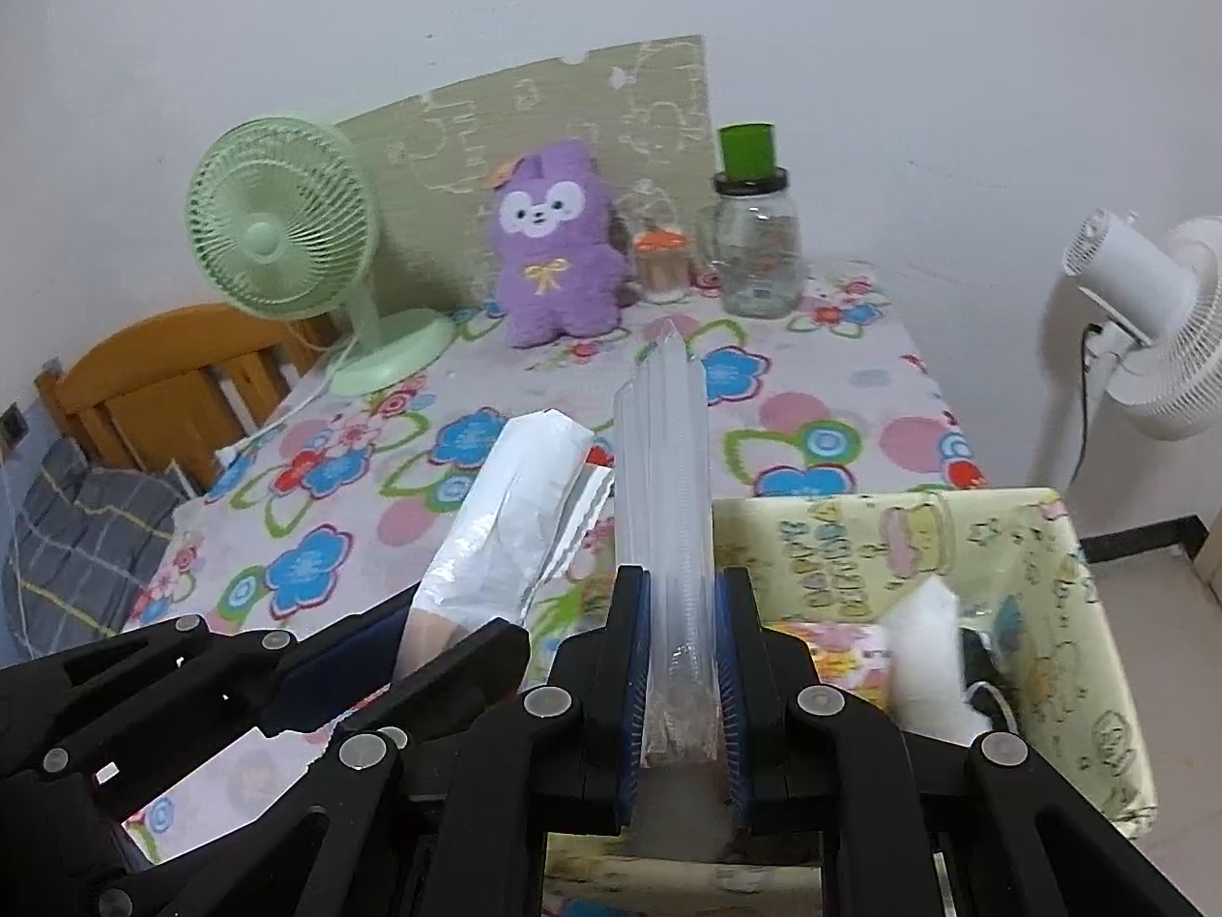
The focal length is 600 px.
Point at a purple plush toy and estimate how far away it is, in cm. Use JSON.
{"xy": [554, 263], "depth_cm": 56.8}
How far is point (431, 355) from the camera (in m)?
0.625
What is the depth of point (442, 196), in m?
0.646
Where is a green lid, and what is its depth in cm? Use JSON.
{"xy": [748, 153], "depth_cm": 49.2}
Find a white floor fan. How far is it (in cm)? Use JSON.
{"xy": [1178, 321], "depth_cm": 48.1}
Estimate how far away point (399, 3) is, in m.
0.492
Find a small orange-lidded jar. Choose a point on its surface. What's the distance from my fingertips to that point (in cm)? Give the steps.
Where the fingertips would meet: at (683, 601), depth ≈ 12.9 cm
Small orange-lidded jar: at (662, 263), depth ≈ 61.3 cm
Forward = object depth - fingertip depth = 61.3 - 12.9 = 48.4 cm
Right of the fingertips ≈ -1.8 cm
Down from the fingertips ≈ -22.0 cm
Total distance = sqrt(forward^2 + right^2 + down^2) = sqrt(48.4^2 + (-1.8)^2 + (-22.0)^2) = 53.2 cm
